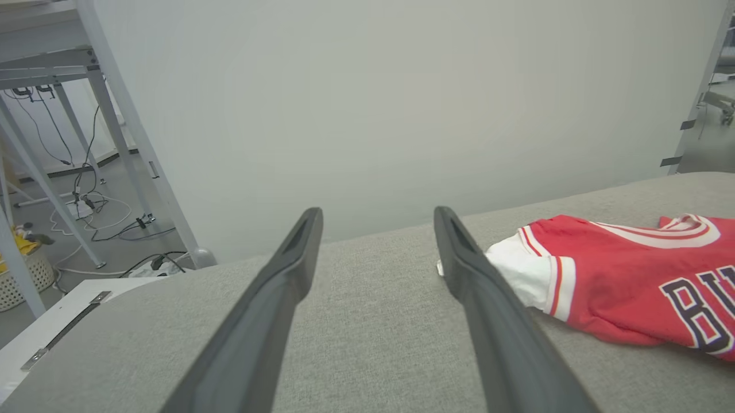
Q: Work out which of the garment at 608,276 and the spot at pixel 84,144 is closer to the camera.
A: the garment at 608,276
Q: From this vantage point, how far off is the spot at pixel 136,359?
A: 9.9 inches
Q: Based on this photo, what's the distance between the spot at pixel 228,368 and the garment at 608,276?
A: 11.0 inches
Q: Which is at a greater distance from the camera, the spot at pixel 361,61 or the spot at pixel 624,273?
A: the spot at pixel 361,61
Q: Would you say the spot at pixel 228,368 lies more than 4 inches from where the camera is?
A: nope
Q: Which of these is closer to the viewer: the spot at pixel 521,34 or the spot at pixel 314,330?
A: the spot at pixel 314,330
